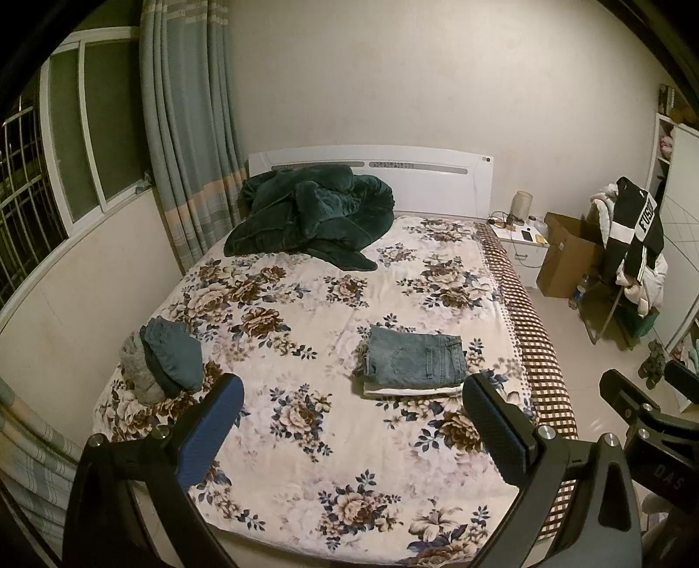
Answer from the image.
Question: Distance between the floral bed at pixel (305, 437) and the point at (456, 285) please
Answer: Measured in 3D, the distance from the floral bed at pixel (305, 437) to the point at (456, 285) is 96.6 centimeters.

Question: From where this photo was taken, how far away is the floral bed at pixel (305, 437)?
Answer: As far as I can tell, the floral bed at pixel (305, 437) is 72.5 centimeters from the camera.

Question: Tell me the distance from the camera to the dark green blanket at pixel (310, 218).
Answer: In camera coordinates, the dark green blanket at pixel (310, 218) has a depth of 141.0 centimeters.

Question: how far is the point at (297, 474) from the dark green blanket at pixel (310, 218) in real life
Answer: The segment joining the dark green blanket at pixel (310, 218) and the point at (297, 474) has a length of 121.8 centimeters.

